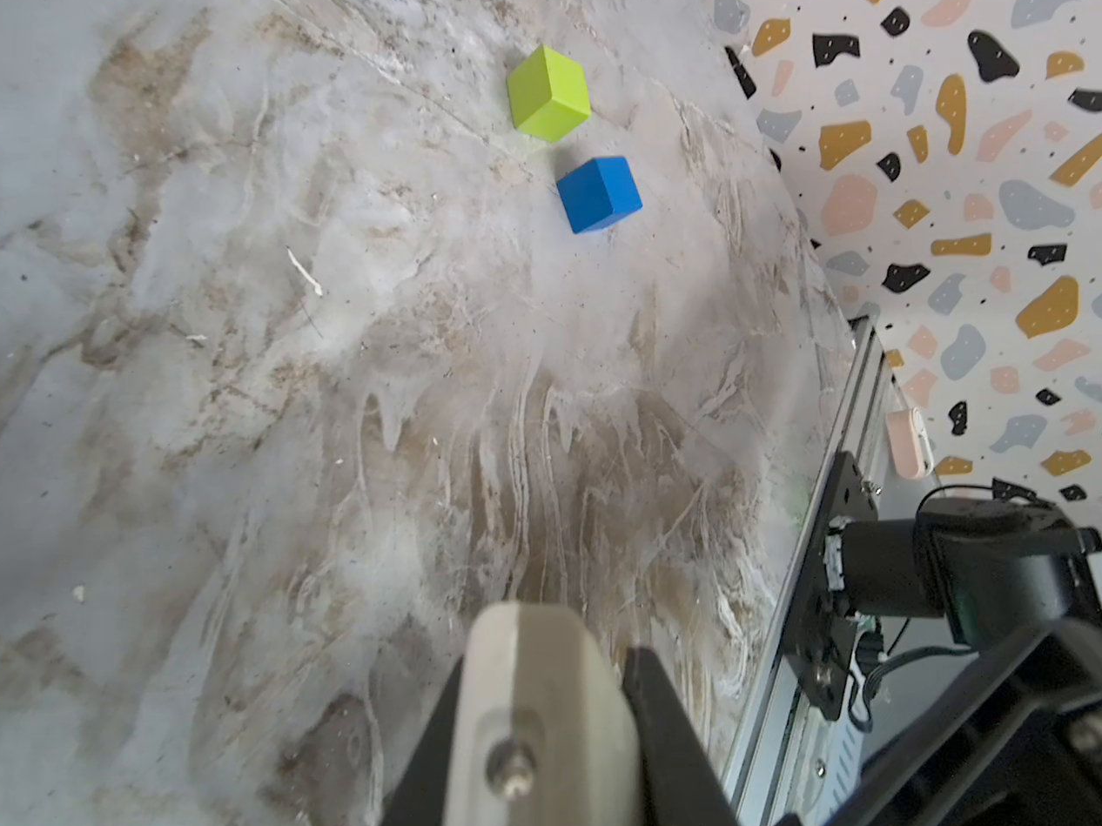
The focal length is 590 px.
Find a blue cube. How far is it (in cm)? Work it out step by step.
Location: (597, 189)
Edges: (564, 206), (633, 180)
Size in the image = sqrt((633 - 564)**2 + (206 - 180)**2) = 74 px
True size ~ 4.0 cm
Distance from the camera = focal length * true size / size in the image = 590 * 4.0 / 74 = 31.9 cm
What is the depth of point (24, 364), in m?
0.155
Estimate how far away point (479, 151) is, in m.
0.291
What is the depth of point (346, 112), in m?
0.242
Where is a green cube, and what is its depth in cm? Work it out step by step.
Location: (545, 83)
Edges: (510, 100), (586, 86)
Size in the image = sqrt((586 - 510)**2 + (100 - 86)**2) = 77 px
True size ~ 4.1 cm
Distance from the camera = focal length * true size / size in the image = 590 * 4.1 / 77 = 31.4 cm
